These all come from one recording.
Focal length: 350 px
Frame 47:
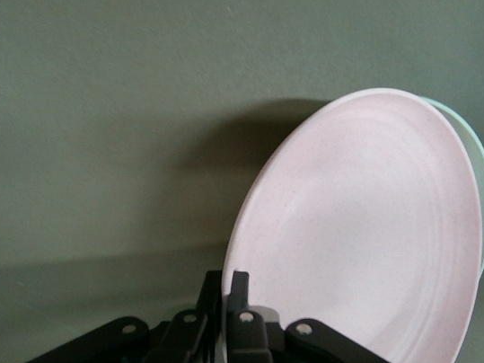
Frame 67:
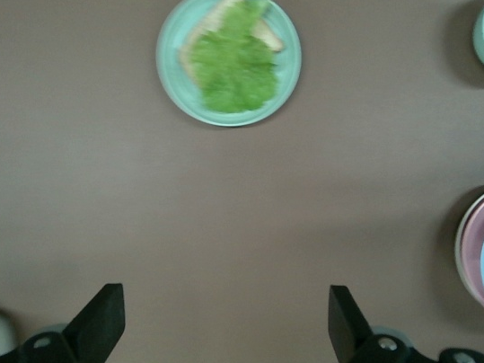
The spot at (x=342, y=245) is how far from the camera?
524 mm.
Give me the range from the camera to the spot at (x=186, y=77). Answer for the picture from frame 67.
507 mm.
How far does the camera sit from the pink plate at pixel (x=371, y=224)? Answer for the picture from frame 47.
215 mm.
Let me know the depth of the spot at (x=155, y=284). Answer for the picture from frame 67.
525 mm.
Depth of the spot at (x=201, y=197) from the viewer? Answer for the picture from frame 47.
200 mm.
